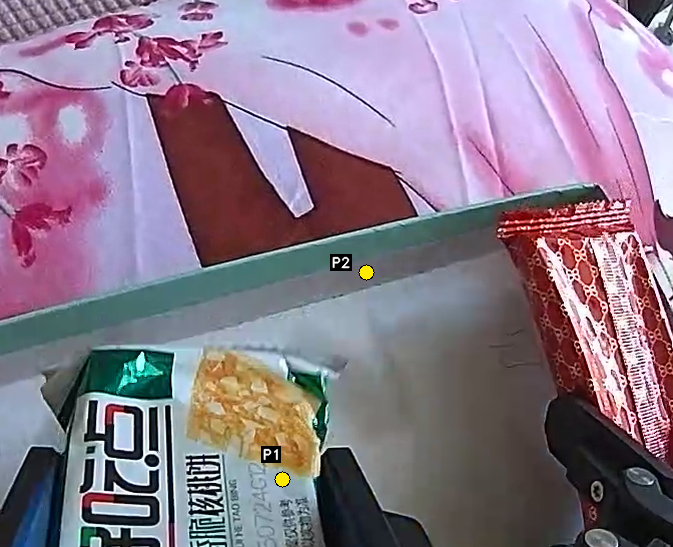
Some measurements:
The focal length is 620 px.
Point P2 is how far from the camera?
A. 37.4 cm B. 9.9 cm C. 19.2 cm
C.

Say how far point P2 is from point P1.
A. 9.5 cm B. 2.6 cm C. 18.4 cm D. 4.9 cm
A.

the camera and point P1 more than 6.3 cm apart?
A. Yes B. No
A.

